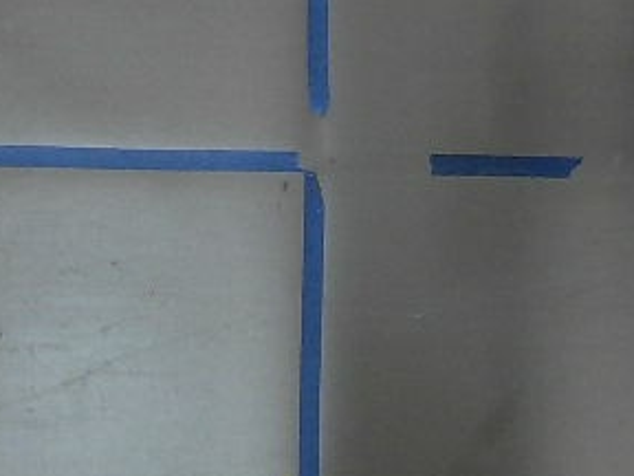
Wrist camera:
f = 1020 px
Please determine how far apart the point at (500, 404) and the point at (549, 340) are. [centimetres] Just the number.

4.0

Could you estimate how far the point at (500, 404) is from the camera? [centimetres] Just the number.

50.2

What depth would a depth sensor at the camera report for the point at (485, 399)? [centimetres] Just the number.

50.2

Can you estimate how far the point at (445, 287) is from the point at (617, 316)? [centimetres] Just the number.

8.7

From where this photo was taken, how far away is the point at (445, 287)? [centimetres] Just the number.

49.7

